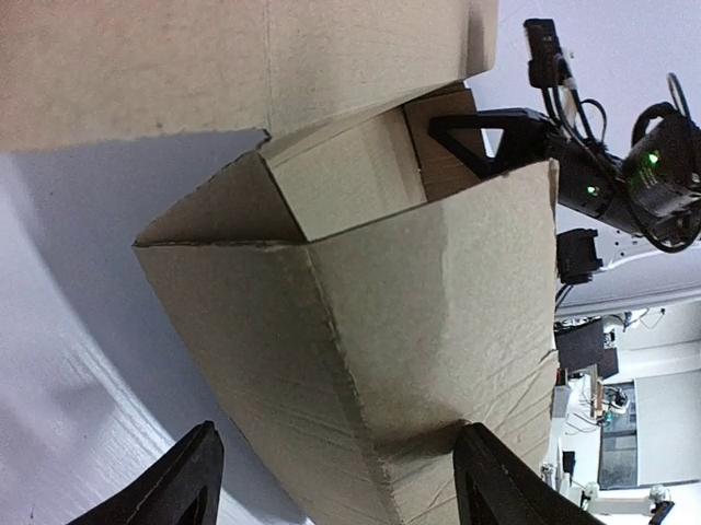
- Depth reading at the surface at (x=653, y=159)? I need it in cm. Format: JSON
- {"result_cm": 16.9}
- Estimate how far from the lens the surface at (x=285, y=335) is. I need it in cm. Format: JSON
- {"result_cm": 7.7}
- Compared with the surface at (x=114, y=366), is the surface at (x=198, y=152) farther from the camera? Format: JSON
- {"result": true}
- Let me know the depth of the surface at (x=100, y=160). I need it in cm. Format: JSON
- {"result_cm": 12.5}
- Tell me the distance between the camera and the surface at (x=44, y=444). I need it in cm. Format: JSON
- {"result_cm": 9.0}
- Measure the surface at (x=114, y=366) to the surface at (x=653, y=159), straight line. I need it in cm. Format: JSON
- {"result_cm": 30.0}
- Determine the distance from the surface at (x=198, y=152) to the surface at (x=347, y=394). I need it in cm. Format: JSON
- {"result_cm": 13.8}
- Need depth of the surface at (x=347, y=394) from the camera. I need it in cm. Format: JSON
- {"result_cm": 7.3}
